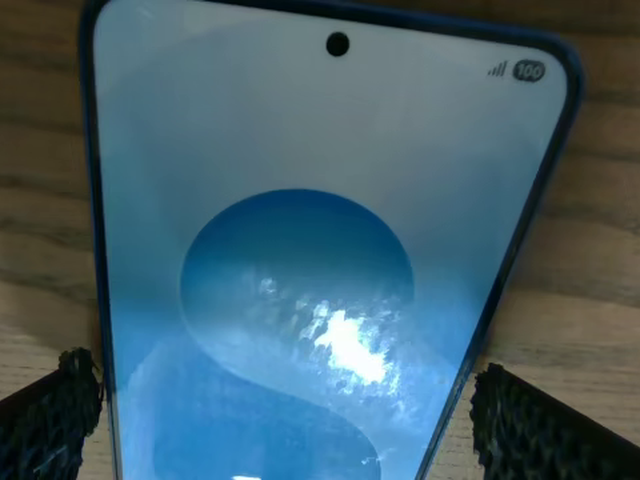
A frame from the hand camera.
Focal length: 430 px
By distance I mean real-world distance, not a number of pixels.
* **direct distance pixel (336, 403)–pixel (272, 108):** 6.4 cm
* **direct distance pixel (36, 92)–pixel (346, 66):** 5.2 cm
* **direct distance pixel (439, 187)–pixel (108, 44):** 5.7 cm
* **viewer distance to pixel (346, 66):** 6.7 cm
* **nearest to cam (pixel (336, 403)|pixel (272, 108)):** pixel (272, 108)
